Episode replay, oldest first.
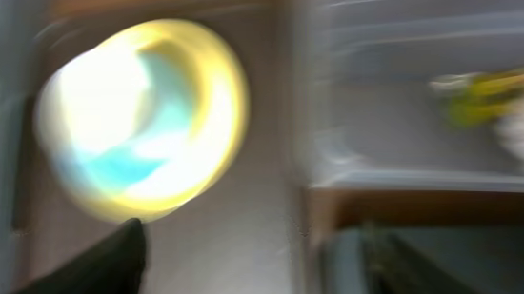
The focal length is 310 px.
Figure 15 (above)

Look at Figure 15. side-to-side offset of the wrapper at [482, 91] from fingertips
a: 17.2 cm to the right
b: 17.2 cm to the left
a
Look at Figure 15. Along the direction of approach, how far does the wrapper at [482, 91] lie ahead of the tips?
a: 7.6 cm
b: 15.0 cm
b
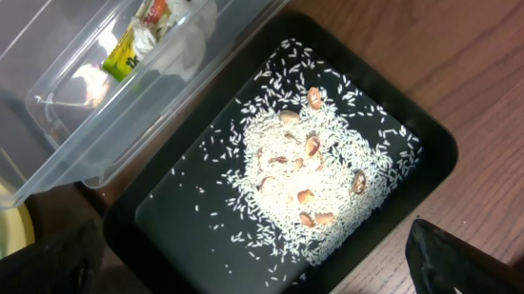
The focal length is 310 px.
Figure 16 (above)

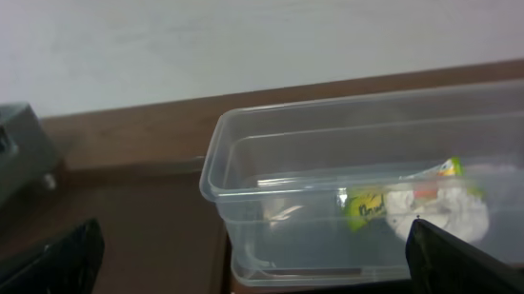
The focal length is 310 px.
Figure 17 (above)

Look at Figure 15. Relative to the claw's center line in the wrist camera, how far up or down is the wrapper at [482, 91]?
0.4 cm up
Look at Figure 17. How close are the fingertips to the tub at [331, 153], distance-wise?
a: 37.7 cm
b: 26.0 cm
b
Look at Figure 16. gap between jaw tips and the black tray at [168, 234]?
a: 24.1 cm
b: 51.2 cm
a
